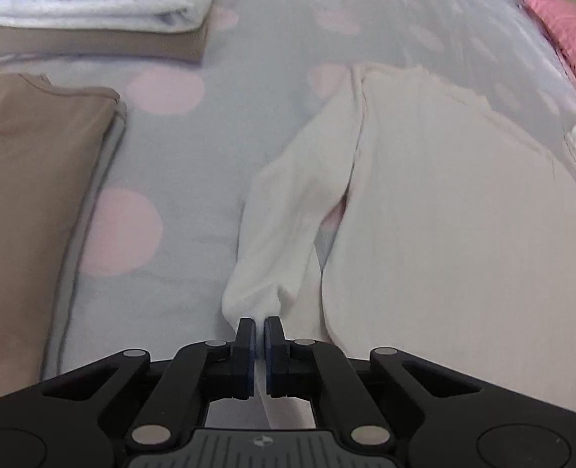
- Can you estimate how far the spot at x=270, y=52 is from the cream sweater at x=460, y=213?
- approximately 27.2 cm
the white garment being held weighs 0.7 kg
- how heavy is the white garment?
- 0.7 kg
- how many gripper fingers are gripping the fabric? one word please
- two
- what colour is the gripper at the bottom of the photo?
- black
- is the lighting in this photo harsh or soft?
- soft and even
